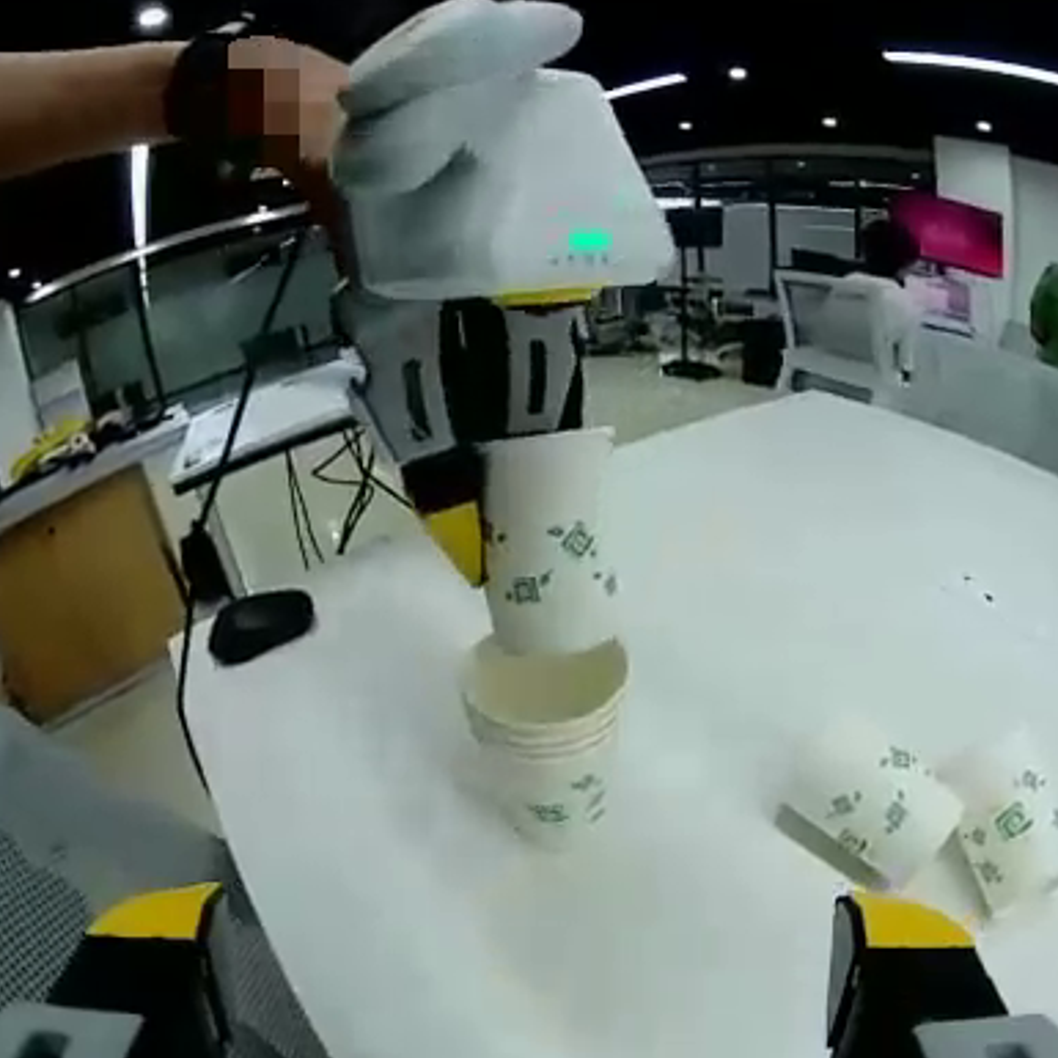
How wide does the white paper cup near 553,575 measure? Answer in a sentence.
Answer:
I'd say 1.8 in.
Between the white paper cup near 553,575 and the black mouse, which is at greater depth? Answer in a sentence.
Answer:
The black mouse is the farther one.
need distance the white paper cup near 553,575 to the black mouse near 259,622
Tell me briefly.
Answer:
About 12.9 in, straight-line.
